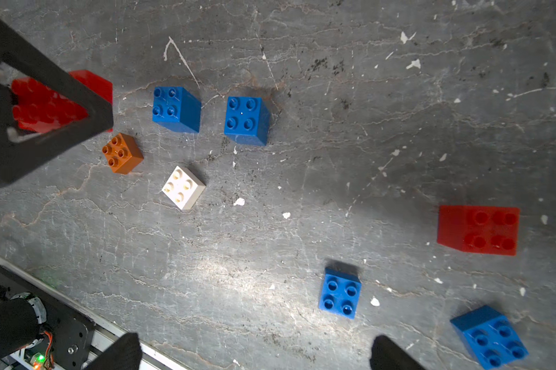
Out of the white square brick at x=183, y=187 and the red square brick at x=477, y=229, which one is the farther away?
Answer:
white square brick
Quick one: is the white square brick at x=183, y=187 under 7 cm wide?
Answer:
Yes.
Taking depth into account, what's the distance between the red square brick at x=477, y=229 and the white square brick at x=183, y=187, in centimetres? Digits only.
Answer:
24.9
